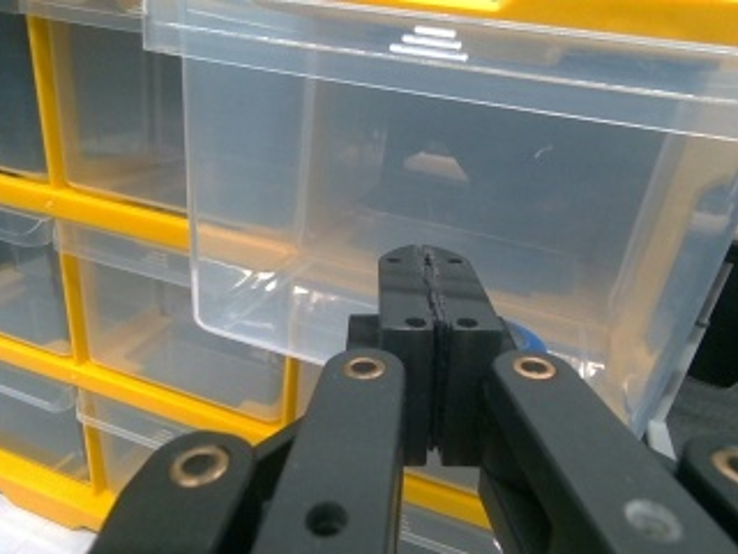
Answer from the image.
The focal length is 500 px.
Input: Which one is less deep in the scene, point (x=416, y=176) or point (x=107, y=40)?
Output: Point (x=416, y=176)
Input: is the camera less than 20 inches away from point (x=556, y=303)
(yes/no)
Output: Yes
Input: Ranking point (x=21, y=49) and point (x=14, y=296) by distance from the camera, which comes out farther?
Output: Point (x=14, y=296)
